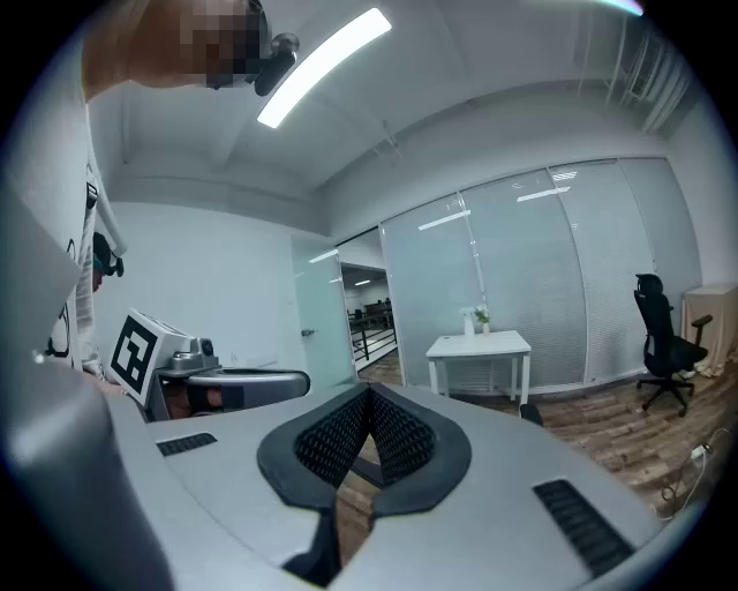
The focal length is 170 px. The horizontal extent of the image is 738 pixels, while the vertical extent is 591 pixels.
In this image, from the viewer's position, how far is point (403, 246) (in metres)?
2.067

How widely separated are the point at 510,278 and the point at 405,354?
146.5 cm

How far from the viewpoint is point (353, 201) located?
244.4 centimetres

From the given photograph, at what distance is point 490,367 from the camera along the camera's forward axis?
58.92 inches

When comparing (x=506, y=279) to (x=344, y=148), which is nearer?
(x=506, y=279)

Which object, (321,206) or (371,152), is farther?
(321,206)

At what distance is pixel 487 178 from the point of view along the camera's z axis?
4.733 ft

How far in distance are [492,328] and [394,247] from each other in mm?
1449

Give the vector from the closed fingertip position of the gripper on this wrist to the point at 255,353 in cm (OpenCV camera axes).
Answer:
(-113.2, 55.2, 139.5)

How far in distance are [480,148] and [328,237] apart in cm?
241.0

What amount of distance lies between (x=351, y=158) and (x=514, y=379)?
131.75 inches

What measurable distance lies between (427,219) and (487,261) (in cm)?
81.2

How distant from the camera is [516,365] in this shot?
4.288 feet

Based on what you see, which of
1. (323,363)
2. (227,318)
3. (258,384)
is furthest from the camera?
(323,363)

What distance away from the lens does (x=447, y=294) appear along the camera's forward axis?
1805 mm

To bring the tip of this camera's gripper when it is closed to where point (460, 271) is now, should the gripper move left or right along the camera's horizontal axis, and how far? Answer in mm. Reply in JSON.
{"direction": "right", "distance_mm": 973}

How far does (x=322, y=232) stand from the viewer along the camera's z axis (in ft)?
8.510

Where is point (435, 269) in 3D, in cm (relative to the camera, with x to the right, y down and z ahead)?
(73.4, -26.4, 187.3)

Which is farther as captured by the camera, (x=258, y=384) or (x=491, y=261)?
(x=491, y=261)

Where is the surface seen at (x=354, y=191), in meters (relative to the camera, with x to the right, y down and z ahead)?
(-0.233, -1.555, 2.428)

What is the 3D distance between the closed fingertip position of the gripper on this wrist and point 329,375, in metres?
2.382

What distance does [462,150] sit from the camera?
60.81 inches

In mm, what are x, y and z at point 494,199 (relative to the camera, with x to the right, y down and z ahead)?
(1290, -976, 1454)

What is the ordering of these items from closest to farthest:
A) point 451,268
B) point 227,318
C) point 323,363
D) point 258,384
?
point 258,384
point 227,318
point 451,268
point 323,363

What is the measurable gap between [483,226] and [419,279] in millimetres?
910

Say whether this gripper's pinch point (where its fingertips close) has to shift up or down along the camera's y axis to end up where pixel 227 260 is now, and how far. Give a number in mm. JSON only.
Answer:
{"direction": "up", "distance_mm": 382}

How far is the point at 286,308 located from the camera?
1.895 m
